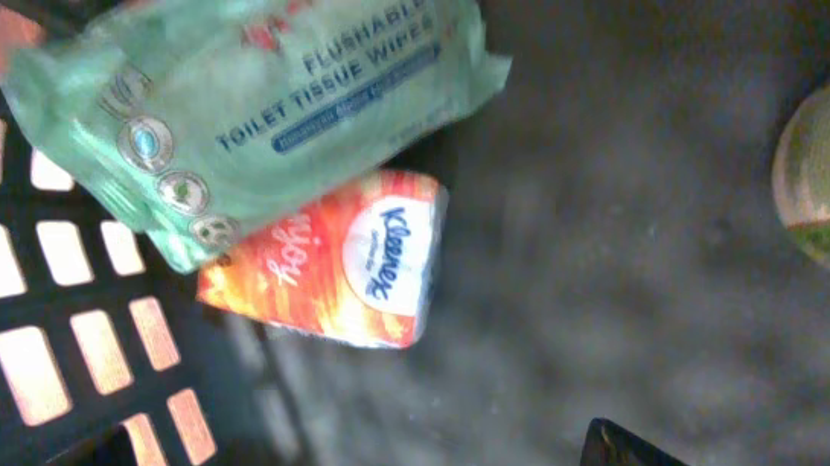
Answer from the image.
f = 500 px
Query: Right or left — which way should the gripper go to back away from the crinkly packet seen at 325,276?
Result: right
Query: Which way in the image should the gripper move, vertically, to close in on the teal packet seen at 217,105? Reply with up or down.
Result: up
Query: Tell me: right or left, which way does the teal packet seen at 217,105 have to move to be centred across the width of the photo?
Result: right
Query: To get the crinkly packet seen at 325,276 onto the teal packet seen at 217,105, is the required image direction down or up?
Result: up
